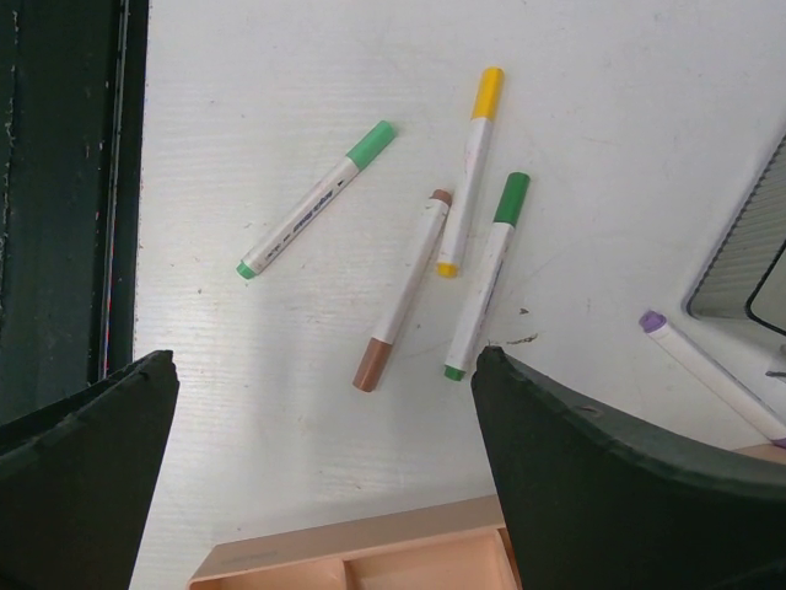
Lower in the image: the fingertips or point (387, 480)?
Point (387, 480) is lower in the image.

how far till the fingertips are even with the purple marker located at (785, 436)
Still 0.043 metres.

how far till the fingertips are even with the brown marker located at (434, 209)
Still 0.149 metres.

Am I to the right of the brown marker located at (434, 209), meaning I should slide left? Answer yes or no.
No.

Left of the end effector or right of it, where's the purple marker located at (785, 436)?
Looks like right.

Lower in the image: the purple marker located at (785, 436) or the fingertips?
The purple marker located at (785, 436) is lower in the image.

